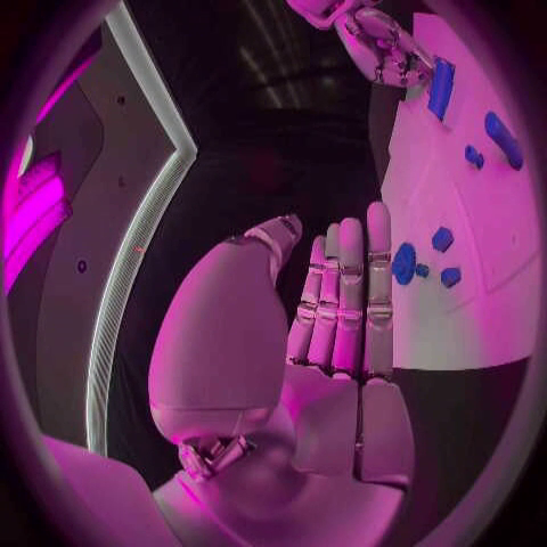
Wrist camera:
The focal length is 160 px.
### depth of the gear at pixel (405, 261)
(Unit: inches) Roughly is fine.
Roughly 8 in from the viewpoint.

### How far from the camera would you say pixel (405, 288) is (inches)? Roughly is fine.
Somewhere near 8 in.

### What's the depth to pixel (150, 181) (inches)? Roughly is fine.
Approximately 48 in.

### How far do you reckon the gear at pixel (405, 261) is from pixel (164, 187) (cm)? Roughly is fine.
Somewhere around 192 cm.

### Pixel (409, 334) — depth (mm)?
That's 174 mm.

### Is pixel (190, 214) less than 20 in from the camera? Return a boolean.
false

